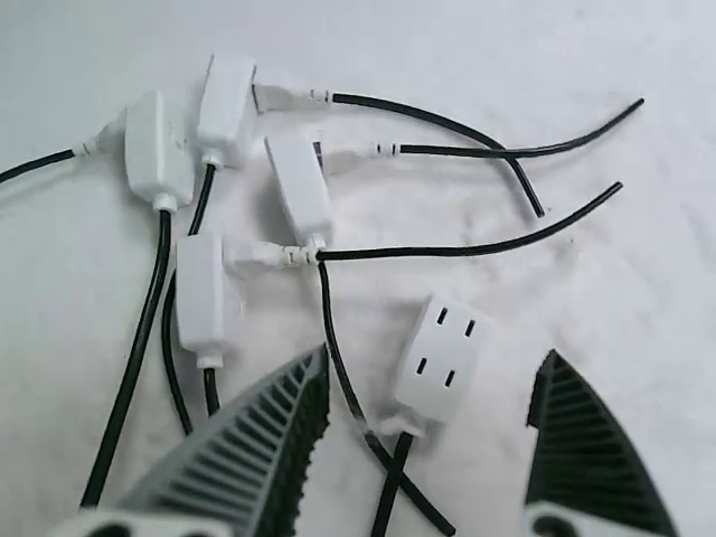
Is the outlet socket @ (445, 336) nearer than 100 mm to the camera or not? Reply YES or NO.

NO

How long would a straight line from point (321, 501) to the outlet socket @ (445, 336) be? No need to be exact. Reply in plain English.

My estimate is 83 mm.

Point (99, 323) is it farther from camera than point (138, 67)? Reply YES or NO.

NO

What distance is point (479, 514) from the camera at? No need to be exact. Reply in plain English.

Looks like 198 mm.

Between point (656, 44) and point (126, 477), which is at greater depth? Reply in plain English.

Point (656, 44) sits farther back.

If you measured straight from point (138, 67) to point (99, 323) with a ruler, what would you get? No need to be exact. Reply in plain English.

Roughly 143 mm.

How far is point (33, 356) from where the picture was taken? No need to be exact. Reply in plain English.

Point (33, 356) sits about 233 mm away.

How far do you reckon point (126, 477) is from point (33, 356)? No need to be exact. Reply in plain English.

About 73 mm, straight-line.

